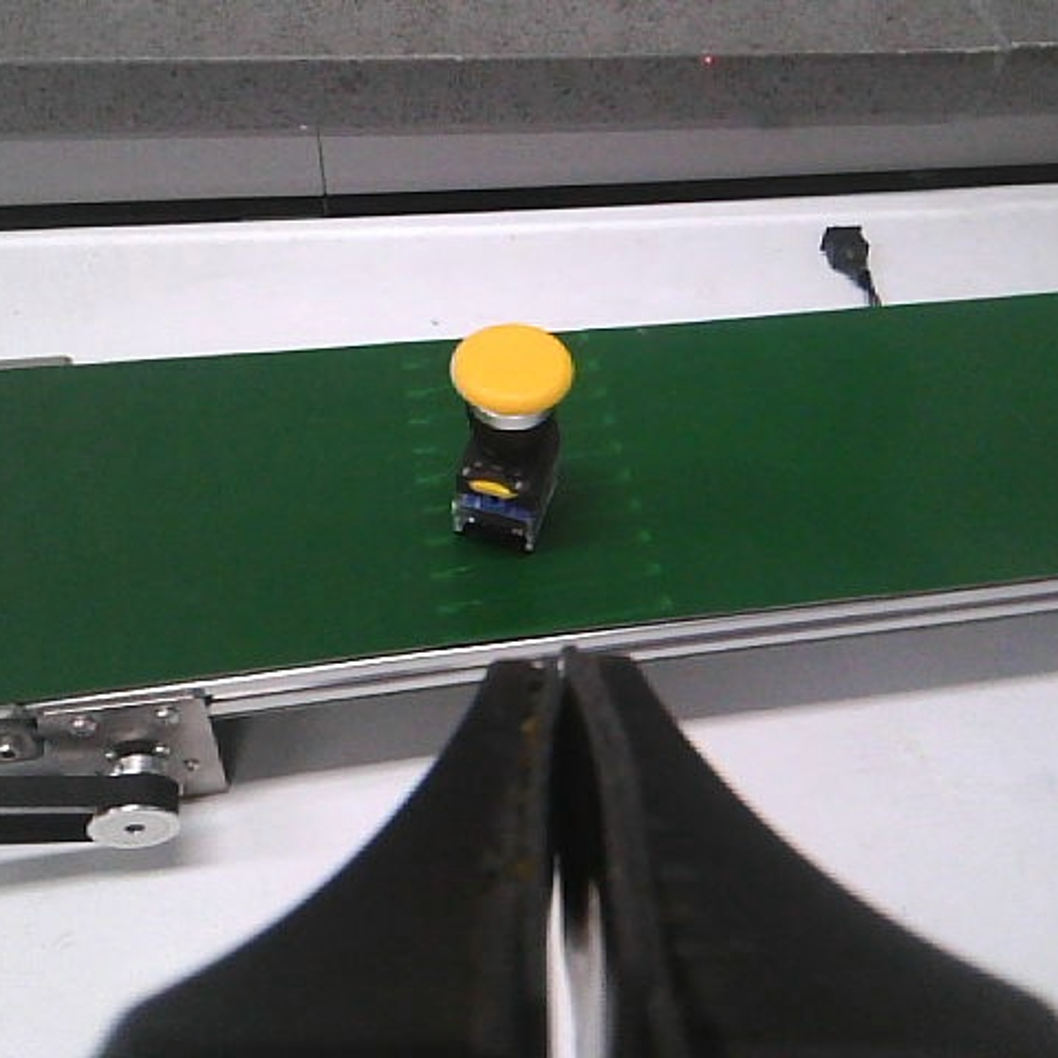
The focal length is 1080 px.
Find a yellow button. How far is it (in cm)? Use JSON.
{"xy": [512, 369], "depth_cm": 32.3}
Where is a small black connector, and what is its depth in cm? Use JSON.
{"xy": [845, 243], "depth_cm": 60.2}
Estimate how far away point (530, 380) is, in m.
0.321
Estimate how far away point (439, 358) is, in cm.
43.8
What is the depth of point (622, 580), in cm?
37.3
